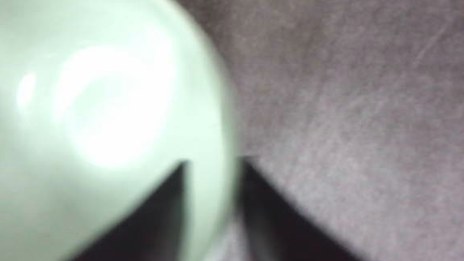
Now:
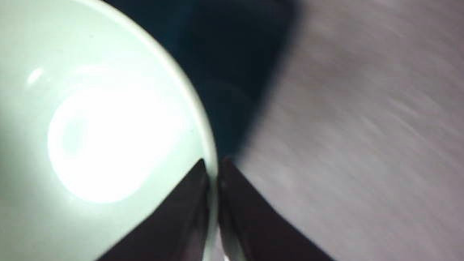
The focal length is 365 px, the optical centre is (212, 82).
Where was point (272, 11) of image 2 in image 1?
out of view
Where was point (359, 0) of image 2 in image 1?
out of view
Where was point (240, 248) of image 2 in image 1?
on the gripper
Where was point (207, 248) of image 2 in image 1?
on the gripper
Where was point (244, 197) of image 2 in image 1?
on the gripper
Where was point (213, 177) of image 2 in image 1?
on the gripper
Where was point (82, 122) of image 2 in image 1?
out of view
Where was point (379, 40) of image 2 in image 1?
out of view
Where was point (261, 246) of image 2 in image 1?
on the gripper
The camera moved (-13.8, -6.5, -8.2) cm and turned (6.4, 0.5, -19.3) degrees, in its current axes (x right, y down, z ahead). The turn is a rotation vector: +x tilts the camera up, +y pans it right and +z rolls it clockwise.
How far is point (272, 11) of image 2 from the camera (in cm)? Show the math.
In image 1: out of view, so can't triangulate
Depth by eye ≈ 27.6 cm
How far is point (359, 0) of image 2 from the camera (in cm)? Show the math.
In image 1: out of view, so can't triangulate
Depth by eye ≈ 27.0 cm
